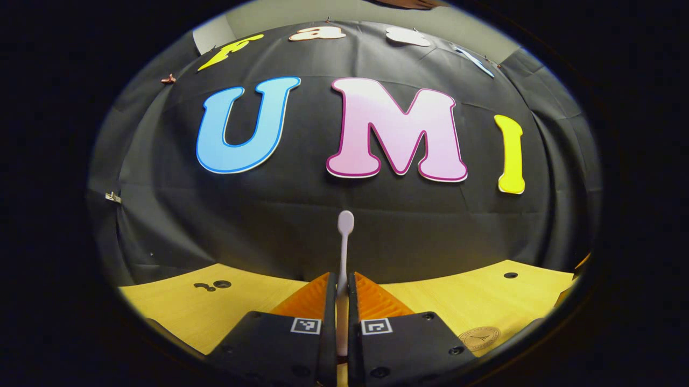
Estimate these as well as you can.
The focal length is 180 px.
Point x=239, y=290 lies at roughly 30 centimeters from the camera.
Point x=487, y=204 lies at roughly 36 centimeters from the camera.
Point x=246, y=233 lies at roughly 39 centimeters from the camera.
Point x=271, y=77 lies at roughly 35 centimeters from the camera.
